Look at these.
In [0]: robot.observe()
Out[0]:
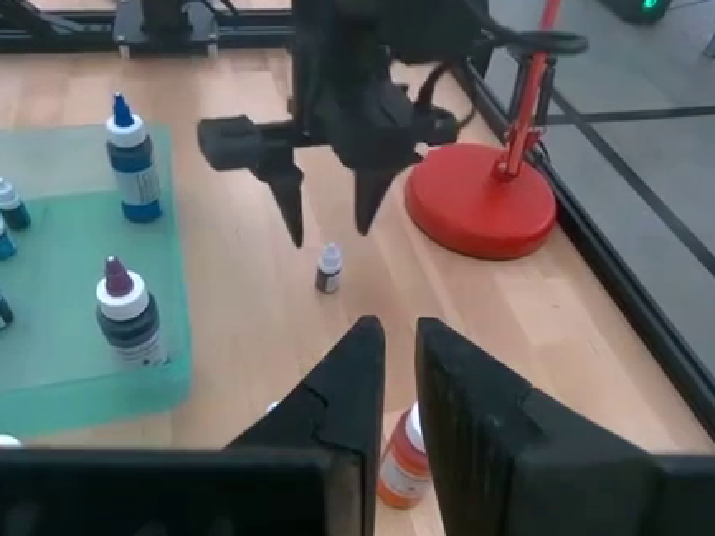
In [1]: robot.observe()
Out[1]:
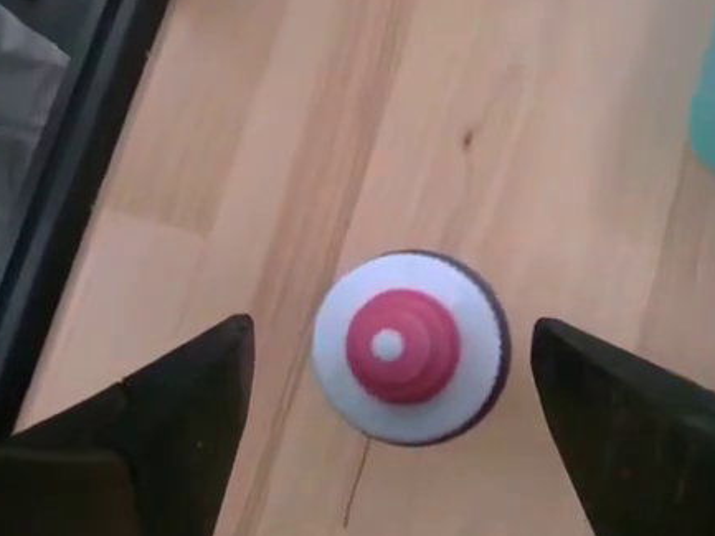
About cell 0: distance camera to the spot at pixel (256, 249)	46.7 centimetres
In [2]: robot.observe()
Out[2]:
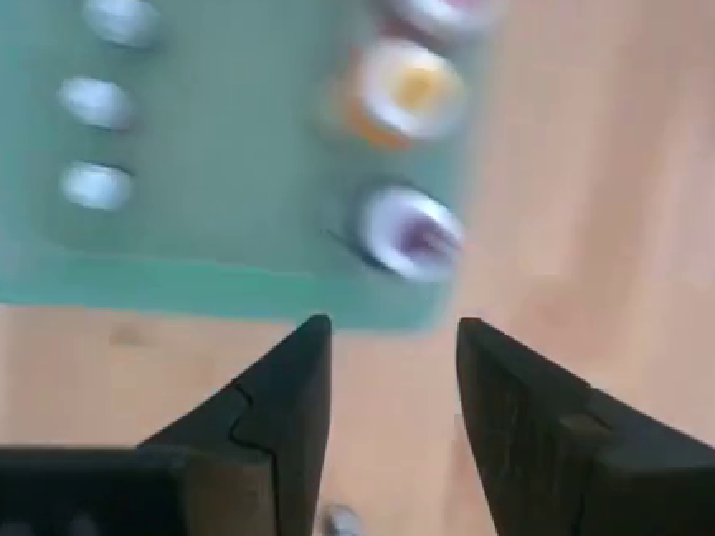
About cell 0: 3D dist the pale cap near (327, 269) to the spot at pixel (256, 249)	7.8 centimetres
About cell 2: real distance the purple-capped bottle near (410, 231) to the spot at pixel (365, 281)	9.8 centimetres
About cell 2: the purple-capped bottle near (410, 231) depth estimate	17.5 centimetres
